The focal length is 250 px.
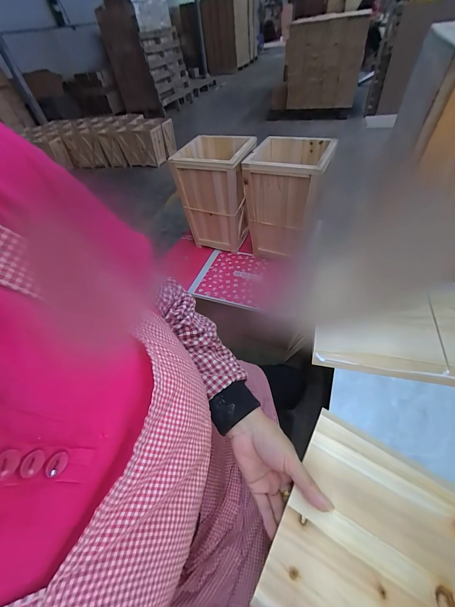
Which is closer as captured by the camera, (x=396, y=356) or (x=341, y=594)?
(x=341, y=594)

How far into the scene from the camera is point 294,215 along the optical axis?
83.5 centimetres

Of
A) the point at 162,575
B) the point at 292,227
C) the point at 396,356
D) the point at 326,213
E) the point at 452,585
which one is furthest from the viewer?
the point at 292,227

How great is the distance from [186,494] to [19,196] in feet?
0.845

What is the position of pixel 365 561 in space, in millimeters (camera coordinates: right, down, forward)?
(146, 275, 263)

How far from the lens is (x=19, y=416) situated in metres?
0.128

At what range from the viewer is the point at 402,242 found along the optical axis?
53.1 cm

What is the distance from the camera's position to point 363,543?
0.893 feet

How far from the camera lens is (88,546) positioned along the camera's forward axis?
14.5cm

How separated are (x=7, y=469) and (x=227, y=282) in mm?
879

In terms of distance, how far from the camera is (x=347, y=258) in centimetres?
77.3

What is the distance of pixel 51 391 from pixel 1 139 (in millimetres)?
162

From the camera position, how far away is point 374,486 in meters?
0.302

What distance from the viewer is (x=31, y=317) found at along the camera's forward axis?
147 millimetres

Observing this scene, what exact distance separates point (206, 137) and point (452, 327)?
101.5 centimetres

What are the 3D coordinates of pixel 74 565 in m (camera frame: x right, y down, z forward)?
(-0.086, 0.147, 0.139)

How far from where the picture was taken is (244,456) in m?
0.316

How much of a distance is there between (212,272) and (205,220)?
0.695 feet

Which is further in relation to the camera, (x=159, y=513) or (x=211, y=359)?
(x=211, y=359)

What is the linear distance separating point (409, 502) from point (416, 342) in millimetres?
233

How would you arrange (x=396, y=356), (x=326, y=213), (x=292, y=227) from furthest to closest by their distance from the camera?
1. (x=292, y=227)
2. (x=326, y=213)
3. (x=396, y=356)

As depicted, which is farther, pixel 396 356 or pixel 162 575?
pixel 396 356

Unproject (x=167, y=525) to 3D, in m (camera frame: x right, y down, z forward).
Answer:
(-0.046, 0.170, 0.189)
